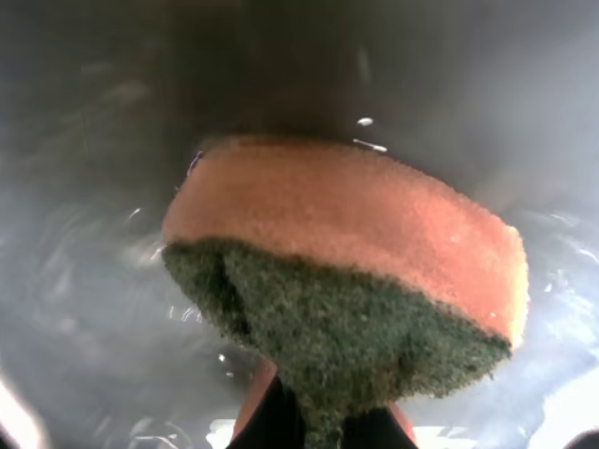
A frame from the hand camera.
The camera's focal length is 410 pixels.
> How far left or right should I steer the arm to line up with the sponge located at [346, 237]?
0.005 metres right.
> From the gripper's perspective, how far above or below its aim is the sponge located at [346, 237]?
0.044 metres up.
